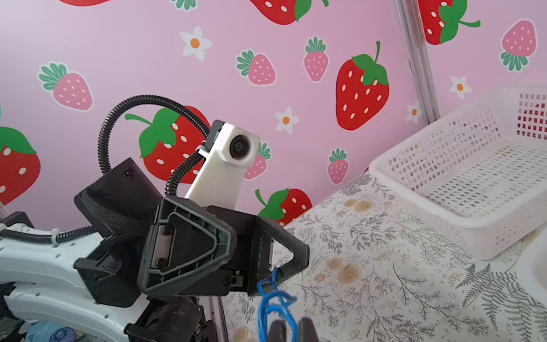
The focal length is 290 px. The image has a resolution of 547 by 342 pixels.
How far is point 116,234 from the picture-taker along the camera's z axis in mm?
294

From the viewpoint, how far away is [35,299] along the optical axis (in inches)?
16.26

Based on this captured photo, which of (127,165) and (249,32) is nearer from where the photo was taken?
(127,165)

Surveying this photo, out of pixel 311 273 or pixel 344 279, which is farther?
pixel 311 273

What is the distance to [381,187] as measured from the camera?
65.8 cm

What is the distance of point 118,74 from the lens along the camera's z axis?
2.001 ft

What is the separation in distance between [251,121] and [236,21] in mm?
208

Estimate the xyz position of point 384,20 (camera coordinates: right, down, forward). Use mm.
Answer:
(291, -366, 732)

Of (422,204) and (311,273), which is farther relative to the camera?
(311,273)

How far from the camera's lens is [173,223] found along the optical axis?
0.22 m

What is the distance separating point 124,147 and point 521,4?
2.727 feet

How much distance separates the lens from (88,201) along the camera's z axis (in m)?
0.28

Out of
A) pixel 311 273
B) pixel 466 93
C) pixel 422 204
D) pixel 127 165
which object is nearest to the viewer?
pixel 127 165

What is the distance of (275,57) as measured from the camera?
0.68 m

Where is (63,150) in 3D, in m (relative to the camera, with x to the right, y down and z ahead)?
(-0.424, -0.039, 0.618)

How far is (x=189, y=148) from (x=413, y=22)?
64.3 centimetres

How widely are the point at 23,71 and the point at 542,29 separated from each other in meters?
0.96

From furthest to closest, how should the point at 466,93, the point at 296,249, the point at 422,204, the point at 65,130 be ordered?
the point at 466,93 > the point at 65,130 > the point at 422,204 > the point at 296,249

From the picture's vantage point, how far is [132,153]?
0.65m

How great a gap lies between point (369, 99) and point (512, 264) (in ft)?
1.67

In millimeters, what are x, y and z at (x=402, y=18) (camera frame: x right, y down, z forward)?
(340, -375, 734)

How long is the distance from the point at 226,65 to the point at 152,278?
53.8cm

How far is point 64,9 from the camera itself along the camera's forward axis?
56.4 centimetres
